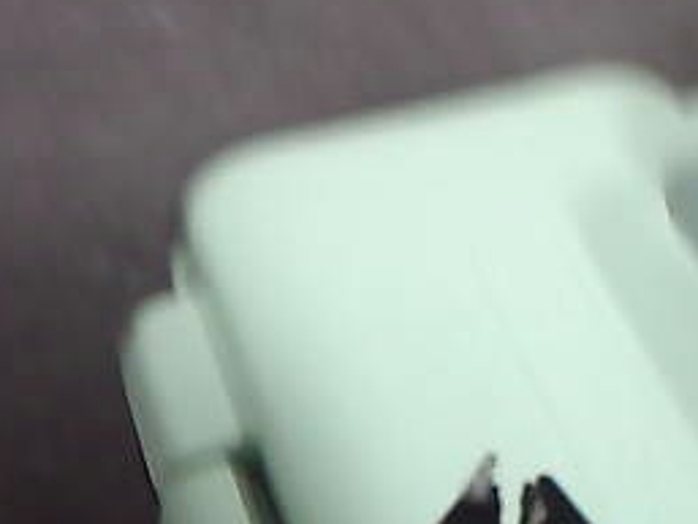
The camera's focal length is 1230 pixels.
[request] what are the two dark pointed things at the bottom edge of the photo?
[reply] they look like the tips of the gripper's fingers.
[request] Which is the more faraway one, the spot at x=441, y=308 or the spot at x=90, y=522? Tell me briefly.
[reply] Probably the spot at x=90, y=522.
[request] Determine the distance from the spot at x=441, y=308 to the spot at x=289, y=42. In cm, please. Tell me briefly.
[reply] Close to 20.8 cm.
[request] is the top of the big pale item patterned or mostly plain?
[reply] mostly plain and smooth
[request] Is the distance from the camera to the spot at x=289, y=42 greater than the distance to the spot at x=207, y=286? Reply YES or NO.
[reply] YES.
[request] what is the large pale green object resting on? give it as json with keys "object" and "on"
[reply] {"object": "large pale green object", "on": "dark purplish-brown surface"}
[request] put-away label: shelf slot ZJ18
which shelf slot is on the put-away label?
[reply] ZJ18
